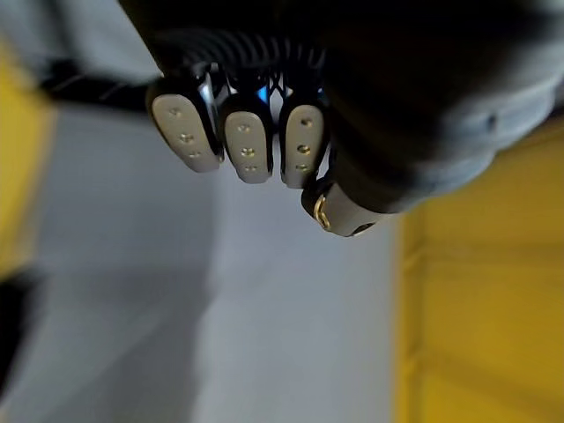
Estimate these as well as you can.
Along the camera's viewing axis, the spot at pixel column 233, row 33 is 0.058m out.
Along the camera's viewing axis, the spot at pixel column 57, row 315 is 0.549m out.
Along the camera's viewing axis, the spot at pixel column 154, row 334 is 0.635m out.
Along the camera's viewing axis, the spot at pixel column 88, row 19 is 0.298m out.
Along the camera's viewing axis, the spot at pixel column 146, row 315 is 0.630m out.
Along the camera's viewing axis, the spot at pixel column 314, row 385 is 0.839m out.
